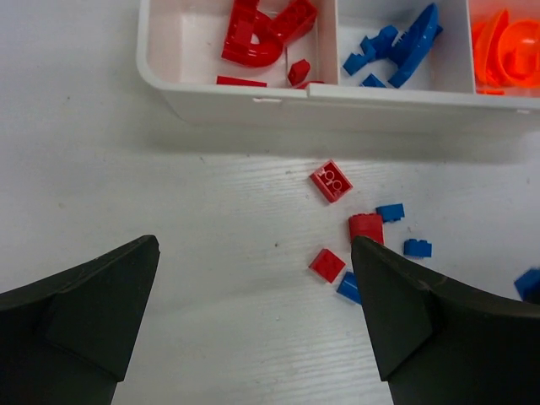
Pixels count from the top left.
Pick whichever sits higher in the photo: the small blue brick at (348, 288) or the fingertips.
the fingertips

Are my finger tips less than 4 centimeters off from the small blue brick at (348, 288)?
nope

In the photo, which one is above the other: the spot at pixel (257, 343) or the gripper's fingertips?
the gripper's fingertips

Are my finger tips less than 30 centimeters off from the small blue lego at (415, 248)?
yep

